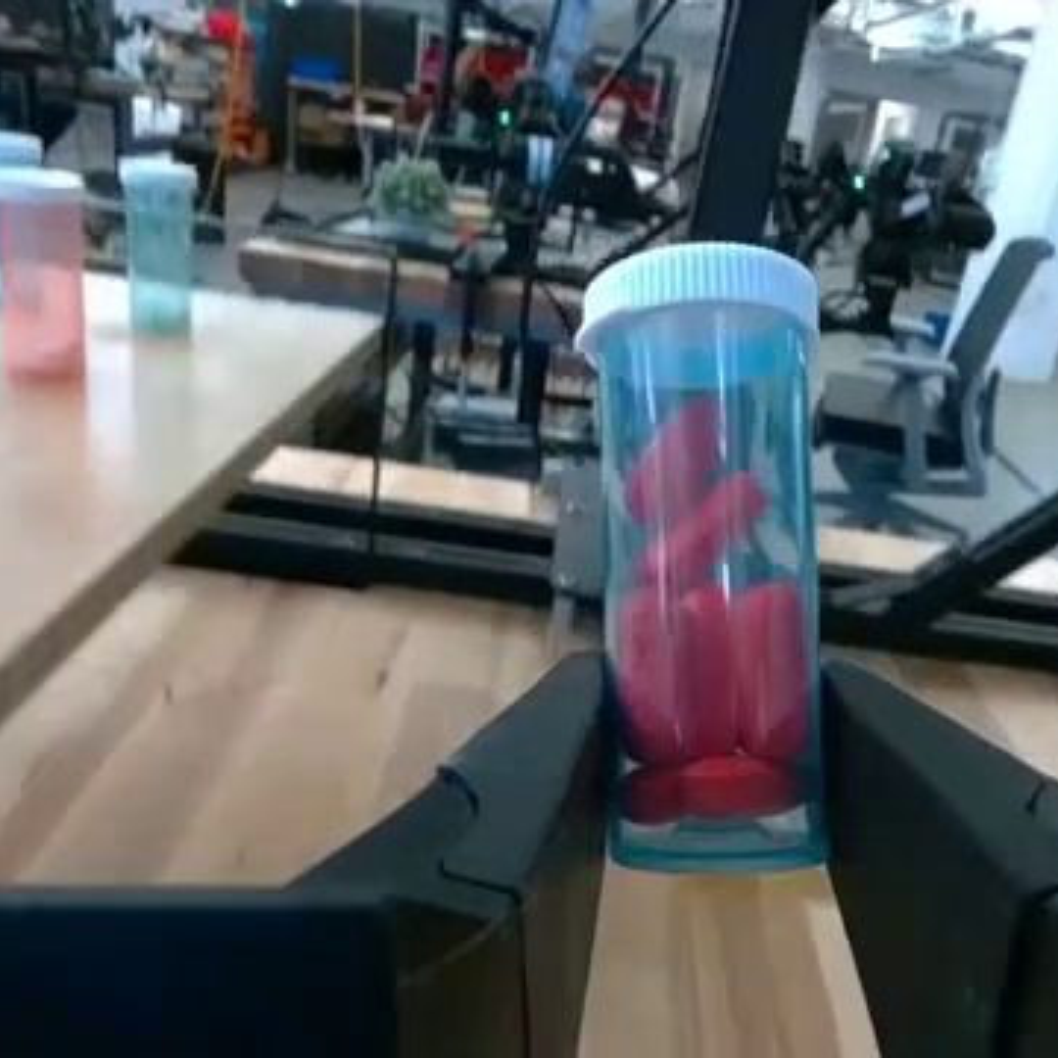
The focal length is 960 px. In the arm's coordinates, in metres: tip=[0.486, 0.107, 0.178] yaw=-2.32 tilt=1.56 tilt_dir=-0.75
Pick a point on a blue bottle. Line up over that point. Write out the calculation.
Blue bottle: at (700, 339)
Spot straight below the gripper: (725, 702)
Offset right in the image ~ -0.008 m
Offset up in the image ~ 0.002 m
Image right, in the arm's axes = (cos(yaw), sin(yaw)) = (cos(-2.32), sin(-2.32)) = (-0.681, -0.732)
Image up, in the arm's axes = (-sin(yaw), cos(yaw)) = (0.732, -0.681)
Move = offset right * image right + offset up * image up = -0.008 * (-0.681, -0.732) + 0.002 * (0.732, -0.681) = (0.007, 0.004) m
Target = tip + move = (0.486, 0.107) + (0.007, 0.004) = (0.493, 0.111) m
Distance to move = sqrt(0.007**2 + 0.004**2) = 0.008 m
Lined up before moving (within 0.02 m)? 0.008 < 0.02, so yes
